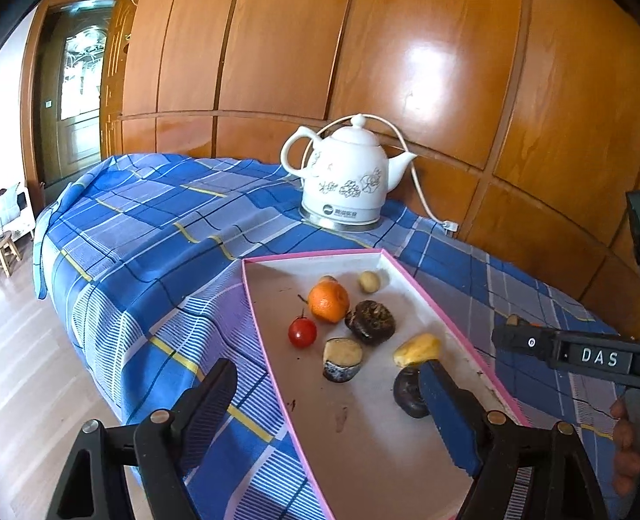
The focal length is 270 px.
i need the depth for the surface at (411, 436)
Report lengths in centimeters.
Approx. 16.9 cm

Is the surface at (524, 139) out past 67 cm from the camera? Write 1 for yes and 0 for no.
0

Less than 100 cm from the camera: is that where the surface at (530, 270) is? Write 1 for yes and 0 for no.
1

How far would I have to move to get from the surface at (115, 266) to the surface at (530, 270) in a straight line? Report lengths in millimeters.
Approx. 784 mm

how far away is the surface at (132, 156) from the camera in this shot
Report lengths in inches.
Approx. 25.5 in

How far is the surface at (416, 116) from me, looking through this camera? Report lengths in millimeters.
Approx. 488 mm

